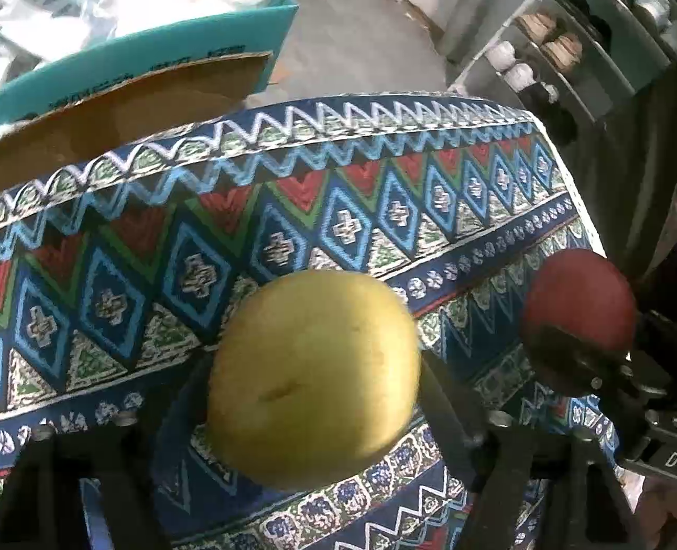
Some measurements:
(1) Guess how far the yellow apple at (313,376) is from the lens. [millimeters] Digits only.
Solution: 75
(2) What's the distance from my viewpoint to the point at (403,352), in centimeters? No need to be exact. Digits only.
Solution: 9
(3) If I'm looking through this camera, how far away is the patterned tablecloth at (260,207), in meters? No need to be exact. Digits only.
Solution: 0.13
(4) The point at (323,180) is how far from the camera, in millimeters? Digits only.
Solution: 144
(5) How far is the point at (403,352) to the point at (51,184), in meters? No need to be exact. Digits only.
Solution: 0.14
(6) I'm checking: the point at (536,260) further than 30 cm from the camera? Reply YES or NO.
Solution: NO.
